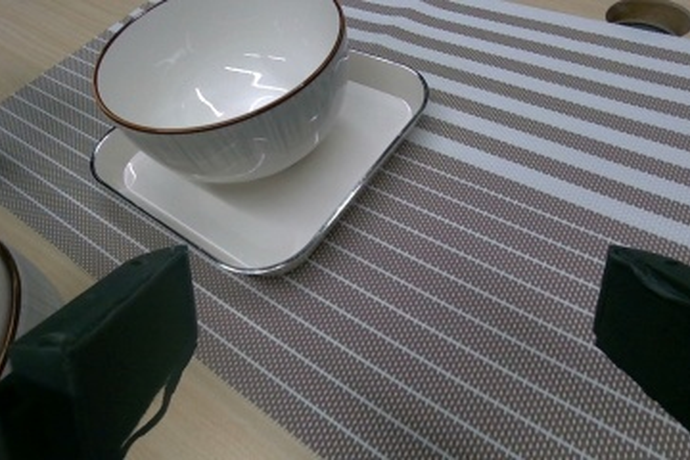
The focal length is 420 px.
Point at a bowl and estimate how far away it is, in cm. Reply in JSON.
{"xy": [213, 43], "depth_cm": 22.8}
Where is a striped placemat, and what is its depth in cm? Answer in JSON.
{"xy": [411, 349], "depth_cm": 17.0}
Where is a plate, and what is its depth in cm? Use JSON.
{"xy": [257, 223], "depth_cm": 21.2}
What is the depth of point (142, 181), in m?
0.238
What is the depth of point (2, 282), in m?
0.128
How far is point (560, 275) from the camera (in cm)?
17.9
